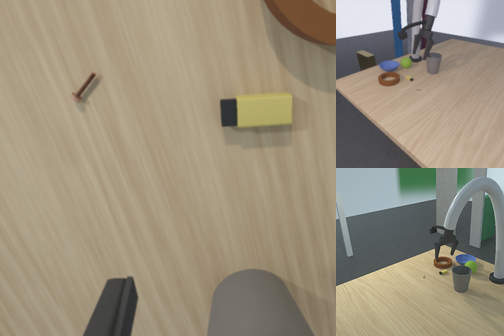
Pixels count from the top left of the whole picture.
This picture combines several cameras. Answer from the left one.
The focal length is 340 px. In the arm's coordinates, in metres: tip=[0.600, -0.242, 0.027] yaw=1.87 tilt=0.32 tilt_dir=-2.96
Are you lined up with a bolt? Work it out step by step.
Bolt: pixel (82, 89)
Going straight down, the gripper lands at: (223, 166)
Offset right in the picture ≈ -0.087 m
Offset up in the picture ≈ 0.054 m
Picture right, in the arm's axes = (cos(yaw), sin(yaw)) = (cos(1.87), sin(1.87)) = (-0.295, 0.956)
Picture up, in the arm's axes = (-sin(yaw), cos(yaw)) = (-0.956, -0.295)
Move = offset right * picture right + offset up * picture up = -0.087 * (-0.295, 0.956) + 0.054 * (-0.956, -0.295) = (-0.026, -0.099) m
Goal = tip + move = (0.600, -0.242) + (-0.026, -0.099) = (0.574, -0.341) m
Distance to move = sqrt((-0.026)^2 + (-0.099)^2) = 0.102 m
Lined up (within 0.02 m)? 0.102 >= 0.02, so no
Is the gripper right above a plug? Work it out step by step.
Plug: pixel (257, 110)
Going straight down, the gripper lands at: (223, 166)
Offset right in the picture ≈ 0.020 m
Offset up in the picture ≈ 0.042 m
Picture right, in the arm's axes = (cos(yaw), sin(yaw)) = (cos(1.87), sin(1.87)) = (-0.295, 0.956)
Picture up, in the arm's axes = (-sin(yaw), cos(yaw)) = (-0.956, -0.295)
Move = offset right * picture right + offset up * picture up = 0.020 * (-0.295, 0.956) + 0.042 * (-0.956, -0.295) = (-0.046, 0.007) m
Goal = tip + move = (0.600, -0.242) + (-0.046, 0.007) = (0.554, -0.235) m
Distance to move = sqrt((-0.046)^2 + 0.007^2) = 0.047 m
Lined up (within 0.02 m)? 0.047 >= 0.02, so no
